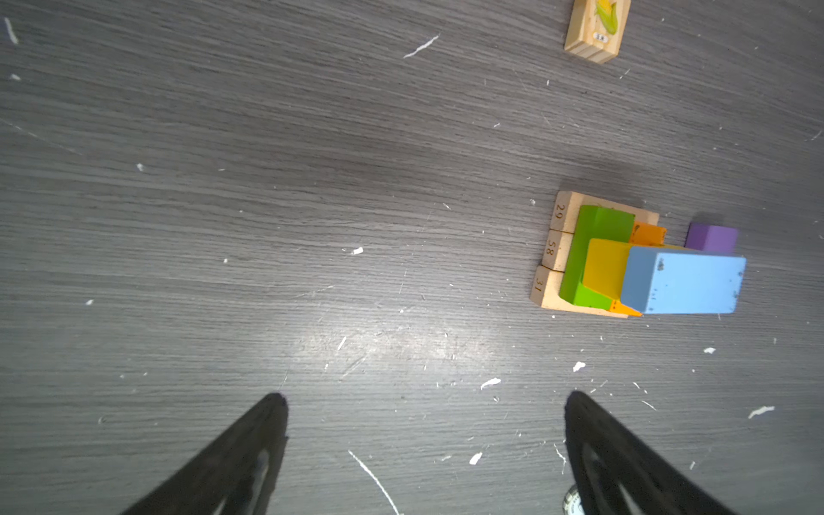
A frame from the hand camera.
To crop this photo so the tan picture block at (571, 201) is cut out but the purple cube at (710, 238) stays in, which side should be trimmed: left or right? Left.
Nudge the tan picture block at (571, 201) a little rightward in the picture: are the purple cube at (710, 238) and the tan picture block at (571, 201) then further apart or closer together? Closer together.
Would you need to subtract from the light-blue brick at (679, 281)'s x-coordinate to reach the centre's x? Yes.
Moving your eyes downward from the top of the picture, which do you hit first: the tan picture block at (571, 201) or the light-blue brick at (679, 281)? The tan picture block.
